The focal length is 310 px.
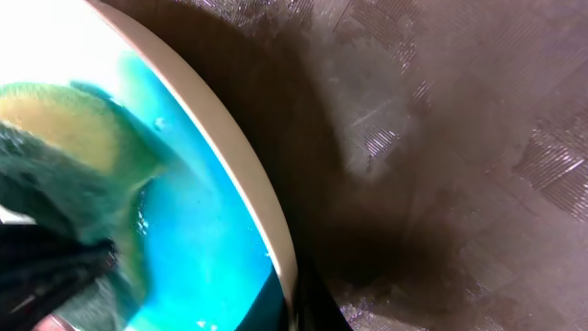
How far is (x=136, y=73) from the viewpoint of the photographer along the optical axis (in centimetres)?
9.4

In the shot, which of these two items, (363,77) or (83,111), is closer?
(363,77)

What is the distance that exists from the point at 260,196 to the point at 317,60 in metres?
0.035

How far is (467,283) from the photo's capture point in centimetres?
7.1

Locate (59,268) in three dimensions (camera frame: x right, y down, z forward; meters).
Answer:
(-0.081, 0.036, 0.107)

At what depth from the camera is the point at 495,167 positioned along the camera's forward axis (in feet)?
0.195

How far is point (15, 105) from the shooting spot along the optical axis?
96 millimetres

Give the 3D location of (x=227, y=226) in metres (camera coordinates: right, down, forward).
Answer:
(-0.022, 0.020, 0.101)

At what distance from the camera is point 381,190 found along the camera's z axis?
74mm

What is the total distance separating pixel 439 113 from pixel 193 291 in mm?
112

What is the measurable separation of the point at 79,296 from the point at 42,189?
0.050 metres

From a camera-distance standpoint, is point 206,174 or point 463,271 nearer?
point 463,271

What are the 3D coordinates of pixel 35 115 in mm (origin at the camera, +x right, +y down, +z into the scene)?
(-80, -16, 95)

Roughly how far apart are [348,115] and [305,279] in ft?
0.140

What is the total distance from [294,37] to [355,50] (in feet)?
0.049

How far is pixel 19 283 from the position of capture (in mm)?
97

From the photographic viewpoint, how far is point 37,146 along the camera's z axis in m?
0.095

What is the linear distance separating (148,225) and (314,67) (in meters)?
0.092

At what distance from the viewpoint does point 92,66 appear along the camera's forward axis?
0.104 m

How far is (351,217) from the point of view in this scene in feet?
0.263

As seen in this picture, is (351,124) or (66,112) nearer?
(351,124)
